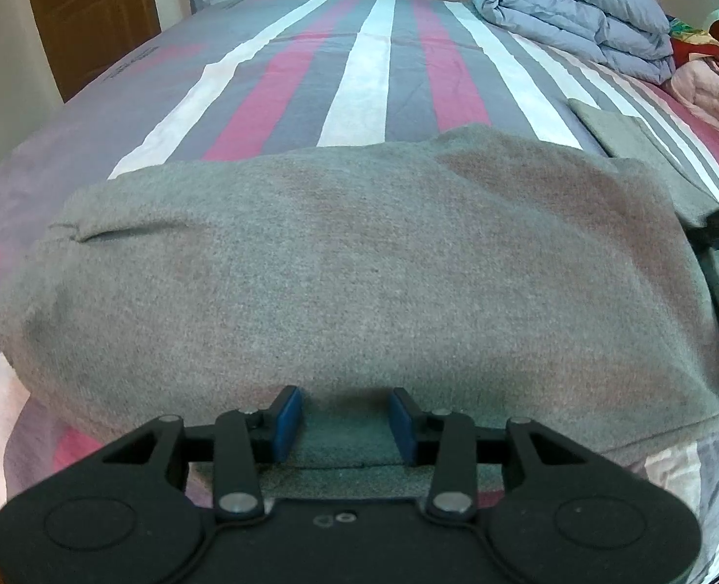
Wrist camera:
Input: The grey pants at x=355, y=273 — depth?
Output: 6.3 inches
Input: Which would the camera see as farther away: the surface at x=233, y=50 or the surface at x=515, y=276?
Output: The surface at x=233, y=50
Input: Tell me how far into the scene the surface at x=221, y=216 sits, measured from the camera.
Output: 6.8 inches
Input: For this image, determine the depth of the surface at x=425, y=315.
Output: 5.9 inches
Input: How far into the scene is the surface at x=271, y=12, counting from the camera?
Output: 26.3 inches
